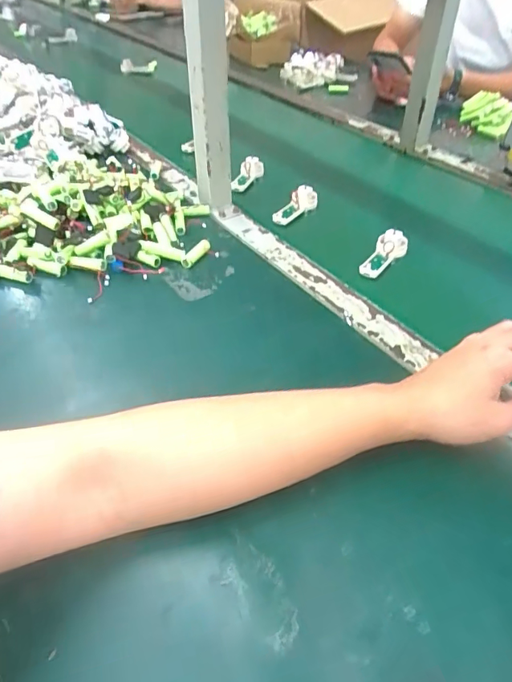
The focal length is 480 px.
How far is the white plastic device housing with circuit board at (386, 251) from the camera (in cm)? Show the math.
Endpoints: (358, 272), (405, 235)
Real span ≈ 7.6 cm
Apparent span = sqrt((405 - 358)^2 + (272 - 235)^2) = 60 px
Depth = focal length * real span / apparent span = 480 * 7.6 / 60 = 60.8 cm
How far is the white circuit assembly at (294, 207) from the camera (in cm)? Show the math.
Endpoints: (274, 223), (315, 191)
Real span ≈ 7.9 cm
Apparent span = sqrt((315 - 274)^2 + (223 - 191)^2) = 52 px
Depth = focal length * real span / apparent span = 480 * 7.9 / 52 = 72.9 cm
